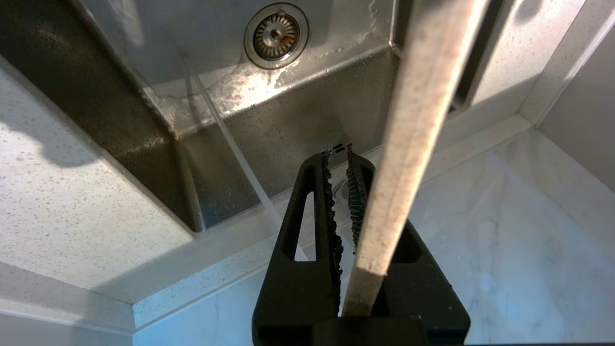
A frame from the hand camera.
1. I need to know: is the point at (46, 210) nearer the camera than the drain at (277, 34) is? Write 1 for yes and 0 for no.
1
2. Depth of the point at (201, 77) from the viewer? Round it.
53 centimetres from the camera.
3. In terms of depth, which comes first from the camera: the point at (268, 76) or the point at (137, 105)?
The point at (137, 105) is in front.
4. Let me know whether the point at (229, 32) is farther from the camera than 30 centimetres. Write 1 for yes and 0 for no.
1
